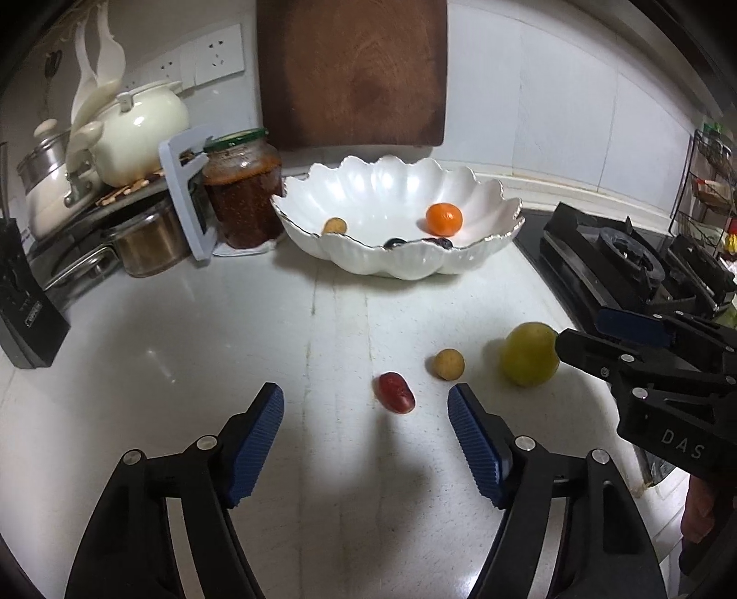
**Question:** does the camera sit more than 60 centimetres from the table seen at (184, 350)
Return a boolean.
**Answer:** False

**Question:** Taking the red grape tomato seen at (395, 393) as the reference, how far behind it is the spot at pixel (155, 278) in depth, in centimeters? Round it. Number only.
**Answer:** 14

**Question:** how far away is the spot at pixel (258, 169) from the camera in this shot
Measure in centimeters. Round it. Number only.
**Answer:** 27

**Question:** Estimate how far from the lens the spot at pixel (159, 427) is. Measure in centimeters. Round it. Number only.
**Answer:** 17

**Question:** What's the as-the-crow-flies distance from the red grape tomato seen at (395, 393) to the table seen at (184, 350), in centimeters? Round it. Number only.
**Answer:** 20

